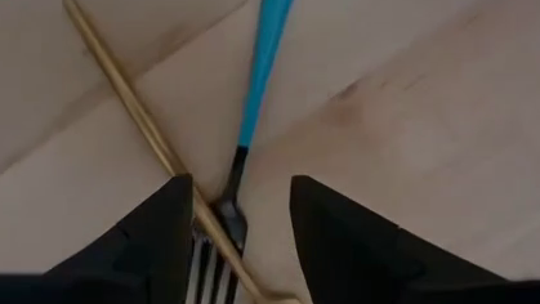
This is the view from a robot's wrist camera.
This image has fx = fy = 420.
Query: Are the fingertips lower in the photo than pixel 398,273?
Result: no
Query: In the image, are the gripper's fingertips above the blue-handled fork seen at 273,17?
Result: no
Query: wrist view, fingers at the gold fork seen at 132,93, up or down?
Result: up
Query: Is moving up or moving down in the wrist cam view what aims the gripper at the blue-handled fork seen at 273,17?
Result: up
